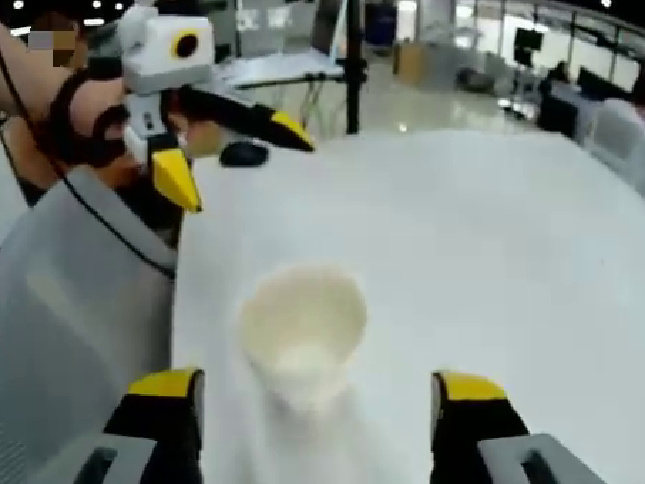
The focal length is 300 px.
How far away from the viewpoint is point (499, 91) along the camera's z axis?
380.7 centimetres

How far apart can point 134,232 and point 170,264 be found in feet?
0.21

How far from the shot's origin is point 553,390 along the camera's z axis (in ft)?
0.67

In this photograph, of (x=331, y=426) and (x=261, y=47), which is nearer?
(x=331, y=426)

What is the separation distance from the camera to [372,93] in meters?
3.92

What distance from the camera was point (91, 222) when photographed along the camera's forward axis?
23.8 cm

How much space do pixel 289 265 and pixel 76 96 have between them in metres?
0.30

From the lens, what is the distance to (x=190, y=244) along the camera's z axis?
36.9 centimetres

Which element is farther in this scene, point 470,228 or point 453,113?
point 453,113

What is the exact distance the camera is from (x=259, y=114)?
24.4 centimetres

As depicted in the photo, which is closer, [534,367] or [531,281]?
[534,367]

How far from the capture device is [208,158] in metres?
0.57

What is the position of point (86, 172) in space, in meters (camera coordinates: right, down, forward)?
(-0.248, -0.073, 0.239)

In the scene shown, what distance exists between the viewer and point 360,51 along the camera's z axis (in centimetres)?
63.6

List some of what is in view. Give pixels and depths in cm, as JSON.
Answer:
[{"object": "desk", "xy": [527, 265], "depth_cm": 33.3}, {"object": "dark computer mouse", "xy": [245, 154], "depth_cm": 53.0}]

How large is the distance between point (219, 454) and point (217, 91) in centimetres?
30.9

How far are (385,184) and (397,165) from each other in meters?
0.08

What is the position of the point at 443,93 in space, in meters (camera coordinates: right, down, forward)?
(1.979, -2.411, 4.200)
